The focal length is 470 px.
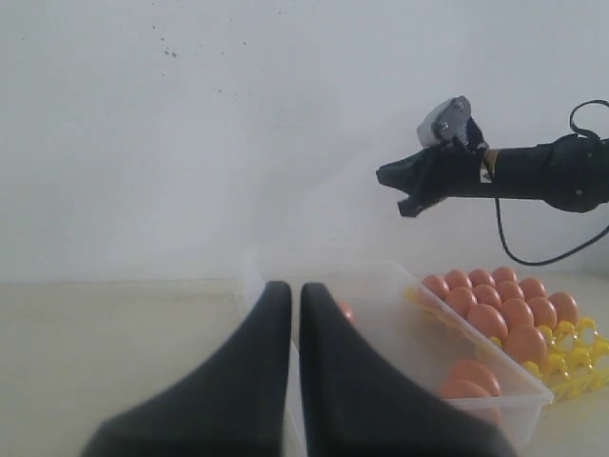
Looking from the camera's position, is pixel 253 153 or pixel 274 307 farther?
pixel 253 153

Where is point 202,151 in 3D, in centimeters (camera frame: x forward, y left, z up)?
(61.0, 13.1, 7.2)

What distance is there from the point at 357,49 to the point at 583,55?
0.36m

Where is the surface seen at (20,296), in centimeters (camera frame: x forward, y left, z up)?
(58.6, 34.9, -11.0)

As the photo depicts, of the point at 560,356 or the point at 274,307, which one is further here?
the point at 560,356

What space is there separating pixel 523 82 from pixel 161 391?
0.63 meters

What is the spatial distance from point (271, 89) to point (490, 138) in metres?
0.34

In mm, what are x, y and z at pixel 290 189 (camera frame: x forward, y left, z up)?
(658, 17, 25)

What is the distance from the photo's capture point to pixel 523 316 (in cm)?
51.2

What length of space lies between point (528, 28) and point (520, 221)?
0.30 metres

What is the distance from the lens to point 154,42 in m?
0.55

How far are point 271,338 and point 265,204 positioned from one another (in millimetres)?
574

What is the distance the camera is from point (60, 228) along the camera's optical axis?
59.8 centimetres

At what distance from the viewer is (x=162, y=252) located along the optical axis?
2.111 ft

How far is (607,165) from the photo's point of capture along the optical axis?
0.40 m

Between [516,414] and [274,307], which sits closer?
[274,307]

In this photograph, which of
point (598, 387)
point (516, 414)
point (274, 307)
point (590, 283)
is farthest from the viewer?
point (590, 283)

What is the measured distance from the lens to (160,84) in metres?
0.57

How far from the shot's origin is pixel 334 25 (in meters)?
0.60

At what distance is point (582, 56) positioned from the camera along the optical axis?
705mm

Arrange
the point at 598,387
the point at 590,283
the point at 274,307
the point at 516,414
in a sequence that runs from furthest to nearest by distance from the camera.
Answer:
the point at 590,283 → the point at 598,387 → the point at 516,414 → the point at 274,307

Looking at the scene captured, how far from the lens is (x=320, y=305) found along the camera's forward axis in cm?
10.0

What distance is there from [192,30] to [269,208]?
0.25 metres
